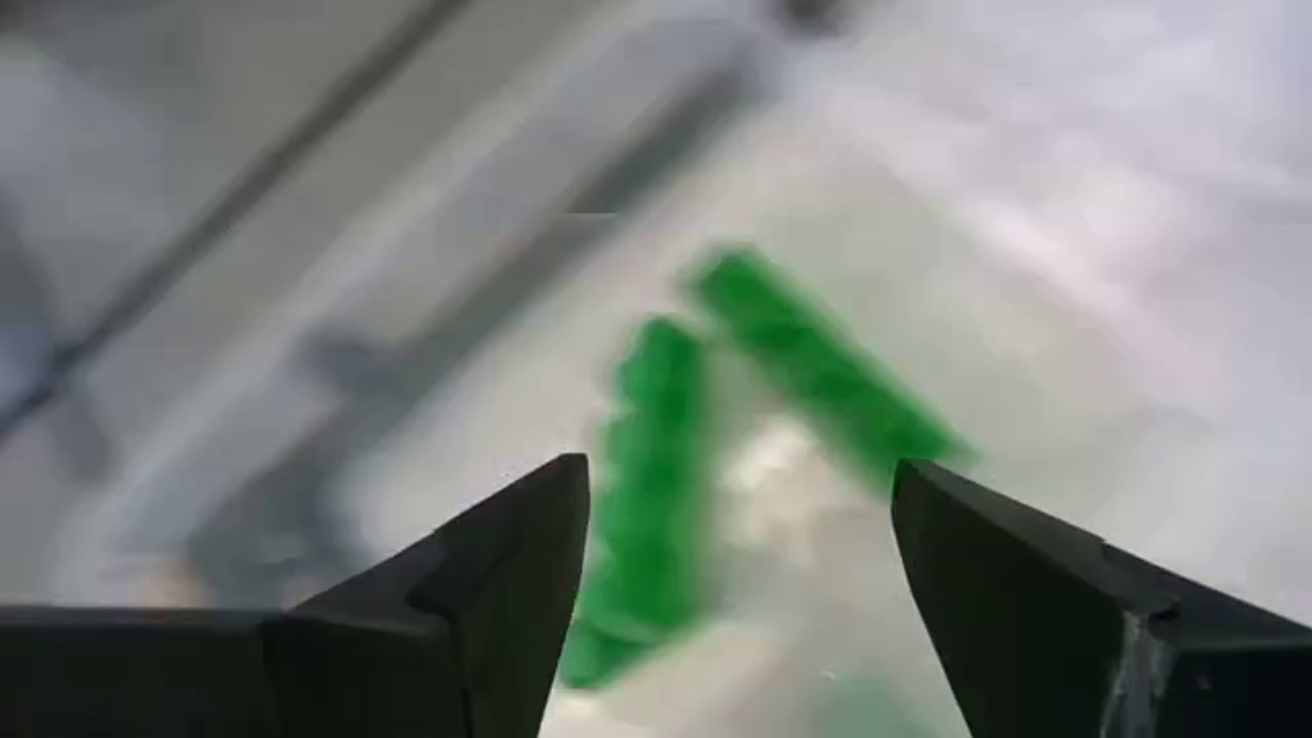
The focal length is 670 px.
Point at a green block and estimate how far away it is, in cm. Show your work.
Position in the image: (868, 417)
Opposite edges: (794, 402), (849, 342)
Size in the image = √((849 - 794)² + (402 - 342)²) = 81 px
Real size ≈ 3.6 cm
Distance from the camera = focal length × real size / size in the image = 670 × 3.6 / 81 = 29.8 cm
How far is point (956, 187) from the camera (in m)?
0.302
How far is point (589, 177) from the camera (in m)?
0.350
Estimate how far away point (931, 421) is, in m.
0.280
